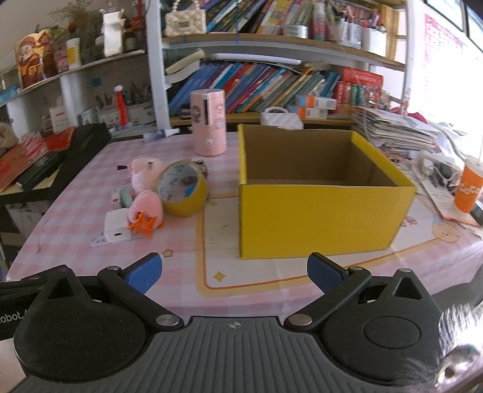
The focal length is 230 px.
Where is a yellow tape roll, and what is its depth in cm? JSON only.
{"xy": [181, 175], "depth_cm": 41.1}
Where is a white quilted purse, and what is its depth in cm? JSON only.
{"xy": [190, 21], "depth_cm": 50.9}
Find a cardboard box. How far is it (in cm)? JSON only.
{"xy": [324, 191], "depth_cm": 23.8}
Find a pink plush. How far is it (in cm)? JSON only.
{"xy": [146, 202], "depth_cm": 31.9}
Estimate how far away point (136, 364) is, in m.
0.038
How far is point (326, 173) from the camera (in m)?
0.456
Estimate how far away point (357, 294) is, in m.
0.069
